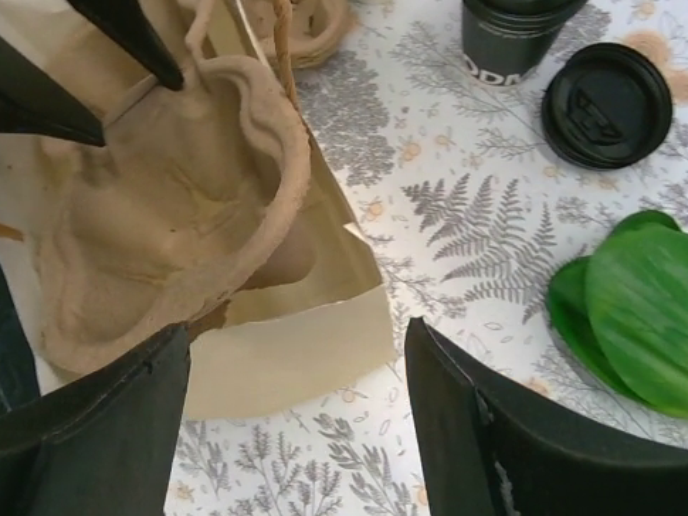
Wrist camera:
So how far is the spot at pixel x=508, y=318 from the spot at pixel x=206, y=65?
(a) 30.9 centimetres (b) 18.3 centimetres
a
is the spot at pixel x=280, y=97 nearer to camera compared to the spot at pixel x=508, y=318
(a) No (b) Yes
b
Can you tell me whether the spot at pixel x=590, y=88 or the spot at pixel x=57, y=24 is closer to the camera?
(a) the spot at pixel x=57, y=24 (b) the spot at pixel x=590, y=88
a
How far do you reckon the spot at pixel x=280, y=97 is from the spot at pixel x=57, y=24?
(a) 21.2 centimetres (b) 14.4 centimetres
b
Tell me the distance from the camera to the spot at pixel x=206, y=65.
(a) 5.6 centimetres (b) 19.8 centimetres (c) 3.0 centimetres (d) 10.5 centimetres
b
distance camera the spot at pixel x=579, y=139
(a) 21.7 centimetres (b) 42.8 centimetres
b
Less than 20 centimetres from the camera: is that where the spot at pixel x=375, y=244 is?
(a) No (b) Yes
a
